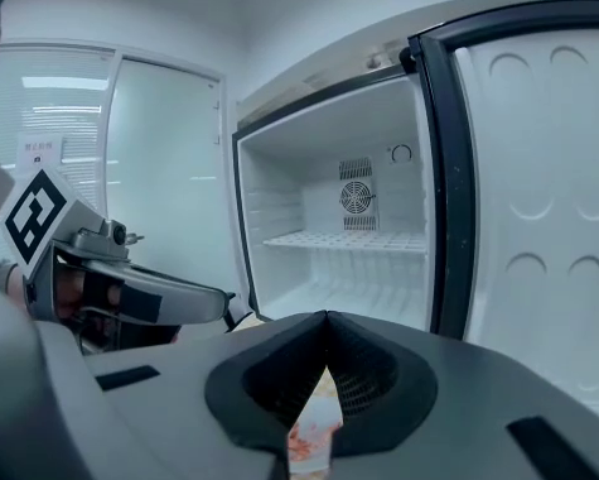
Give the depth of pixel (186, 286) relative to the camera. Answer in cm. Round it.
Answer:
roughly 12 cm
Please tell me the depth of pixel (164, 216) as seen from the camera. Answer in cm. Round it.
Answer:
roughly 125 cm
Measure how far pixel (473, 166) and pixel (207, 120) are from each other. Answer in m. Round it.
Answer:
roughly 1.87 m
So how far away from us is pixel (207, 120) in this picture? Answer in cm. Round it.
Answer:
roughly 141 cm
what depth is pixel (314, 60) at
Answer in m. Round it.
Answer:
roughly 1.05 m
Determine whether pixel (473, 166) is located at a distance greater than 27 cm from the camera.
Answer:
no
